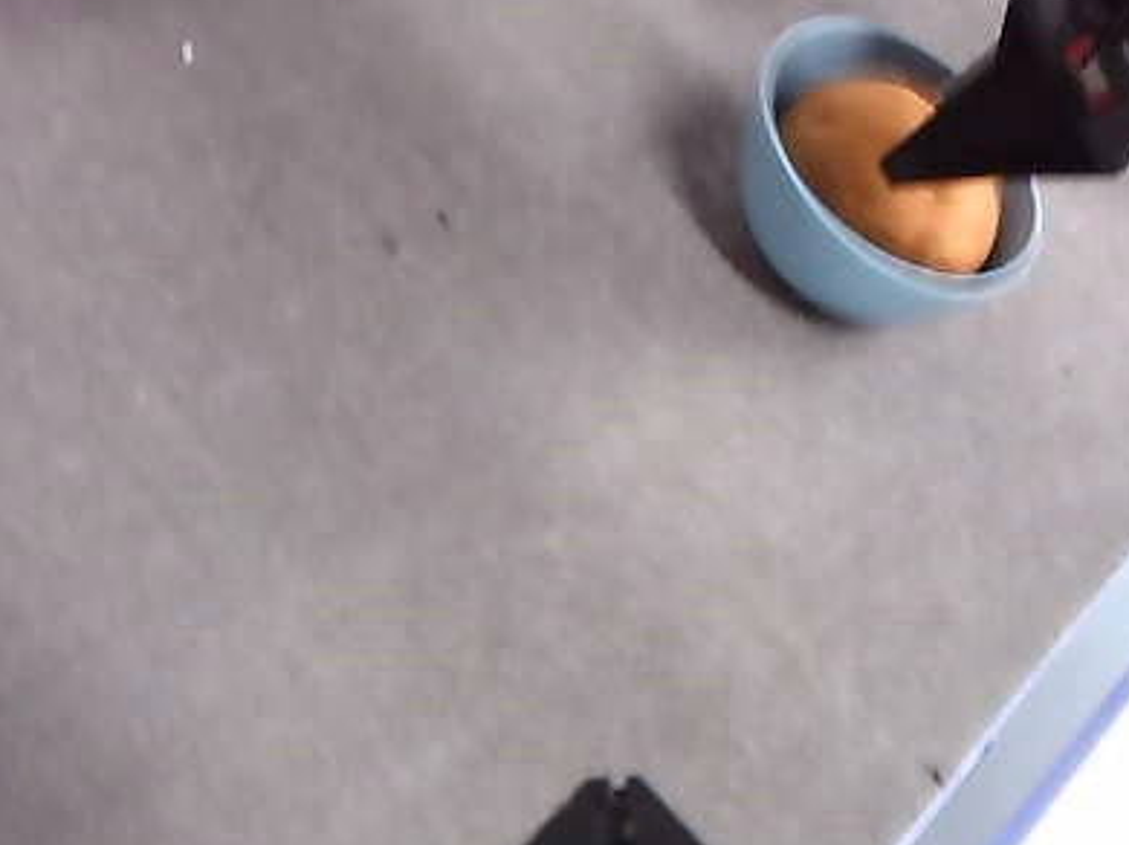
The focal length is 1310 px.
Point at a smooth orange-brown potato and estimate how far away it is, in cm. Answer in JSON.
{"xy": [843, 122], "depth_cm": 47.9}
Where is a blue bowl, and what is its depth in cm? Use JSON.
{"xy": [858, 282], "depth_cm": 46.5}
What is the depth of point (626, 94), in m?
0.514
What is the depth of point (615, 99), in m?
0.509
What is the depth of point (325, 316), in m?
0.413
